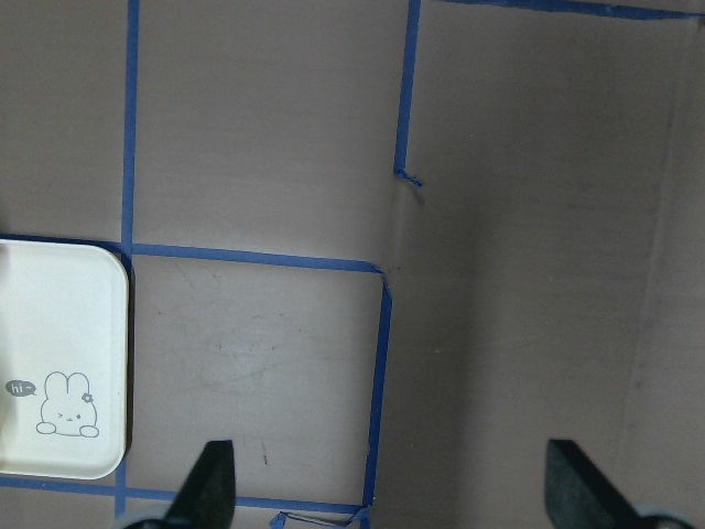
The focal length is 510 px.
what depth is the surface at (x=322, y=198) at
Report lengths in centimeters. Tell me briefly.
From where the picture was taken, the surface at (x=322, y=198) is about 45.8 centimeters away.

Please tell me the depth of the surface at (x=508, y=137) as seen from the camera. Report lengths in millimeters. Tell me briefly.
The estimated depth of the surface at (x=508, y=137) from the camera is 452 millimeters.

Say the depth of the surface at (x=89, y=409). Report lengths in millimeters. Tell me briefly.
The distance between the lens and the surface at (x=89, y=409) is 480 millimeters.

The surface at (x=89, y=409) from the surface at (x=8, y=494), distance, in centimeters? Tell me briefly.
Between the surface at (x=89, y=409) and the surface at (x=8, y=494), the distance is 12.3 centimeters.

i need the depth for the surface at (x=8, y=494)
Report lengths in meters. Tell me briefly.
The camera is separated from the surface at (x=8, y=494) by 0.492 meters.

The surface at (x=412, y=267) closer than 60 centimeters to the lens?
yes

